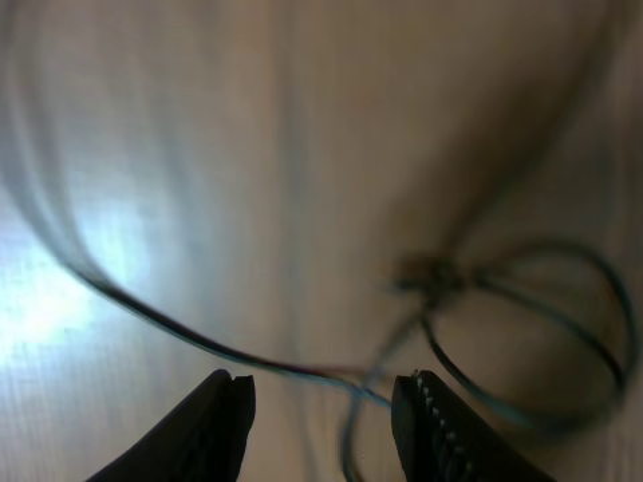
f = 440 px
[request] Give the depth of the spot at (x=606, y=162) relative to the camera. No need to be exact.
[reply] 26 cm
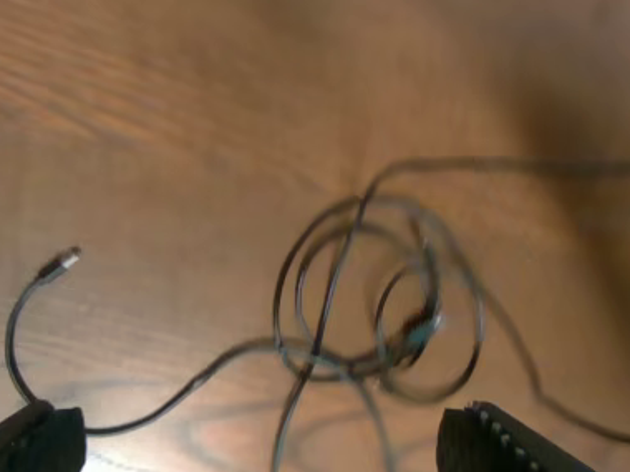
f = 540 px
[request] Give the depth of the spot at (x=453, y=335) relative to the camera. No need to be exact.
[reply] 52 cm
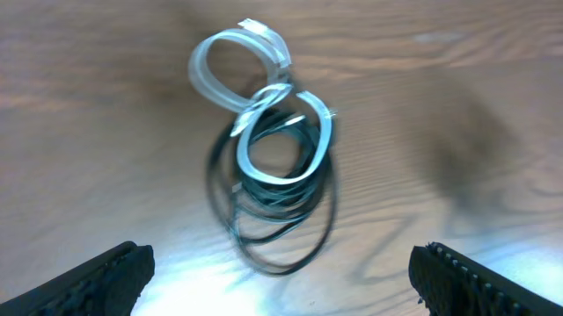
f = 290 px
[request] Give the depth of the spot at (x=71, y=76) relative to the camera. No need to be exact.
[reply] 25 cm
